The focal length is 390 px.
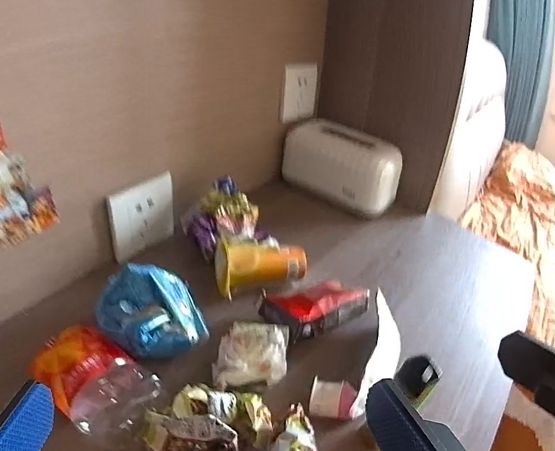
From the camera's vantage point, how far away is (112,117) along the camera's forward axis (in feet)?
1.11

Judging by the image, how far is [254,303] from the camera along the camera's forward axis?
365 millimetres

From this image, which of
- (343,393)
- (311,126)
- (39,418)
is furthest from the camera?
(311,126)

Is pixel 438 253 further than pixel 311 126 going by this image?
No

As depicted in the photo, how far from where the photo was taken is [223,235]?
0.41 meters

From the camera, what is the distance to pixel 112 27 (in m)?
0.30

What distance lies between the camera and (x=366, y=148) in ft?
1.76

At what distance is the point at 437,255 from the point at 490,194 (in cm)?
112.5

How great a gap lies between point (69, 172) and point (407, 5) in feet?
1.64

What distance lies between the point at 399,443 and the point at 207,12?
424mm

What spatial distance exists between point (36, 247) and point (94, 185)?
3.36 inches

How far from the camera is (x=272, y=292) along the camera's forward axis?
399 millimetres

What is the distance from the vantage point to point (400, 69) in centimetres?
52.9

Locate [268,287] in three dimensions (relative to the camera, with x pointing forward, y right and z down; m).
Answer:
(0.404, -0.009, 0.065)

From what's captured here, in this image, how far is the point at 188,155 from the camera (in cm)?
44.5

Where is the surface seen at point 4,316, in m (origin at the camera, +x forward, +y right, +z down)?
(0.310, -0.274, 0.086)

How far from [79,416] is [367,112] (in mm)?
565

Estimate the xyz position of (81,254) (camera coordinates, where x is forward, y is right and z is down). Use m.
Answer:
(0.370, -0.207, 0.027)

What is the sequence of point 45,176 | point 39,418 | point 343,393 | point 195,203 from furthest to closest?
point 195,203 → point 45,176 → point 343,393 → point 39,418

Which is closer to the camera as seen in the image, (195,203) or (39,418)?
(39,418)

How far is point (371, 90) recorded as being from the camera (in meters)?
0.57

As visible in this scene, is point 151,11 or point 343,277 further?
point 343,277

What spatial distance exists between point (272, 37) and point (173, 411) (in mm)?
457
